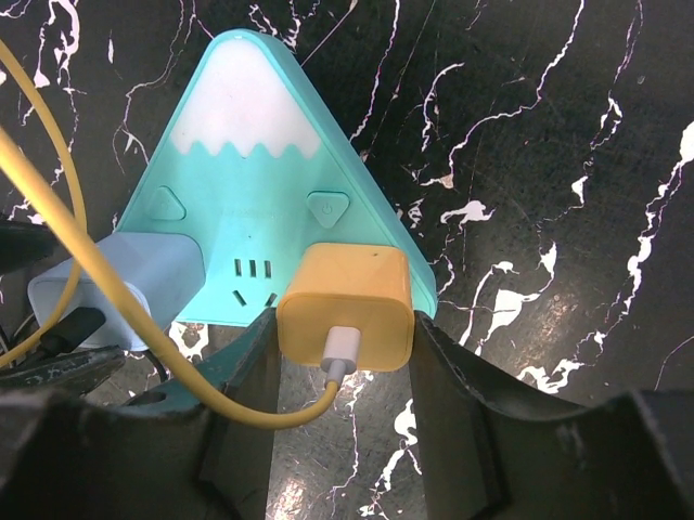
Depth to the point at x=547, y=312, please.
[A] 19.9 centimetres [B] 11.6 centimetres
A

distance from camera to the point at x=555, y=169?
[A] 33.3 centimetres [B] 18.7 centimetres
B

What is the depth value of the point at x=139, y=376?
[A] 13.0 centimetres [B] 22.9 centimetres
B

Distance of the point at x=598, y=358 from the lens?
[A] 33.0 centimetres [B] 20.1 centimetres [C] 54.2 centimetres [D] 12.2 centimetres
B

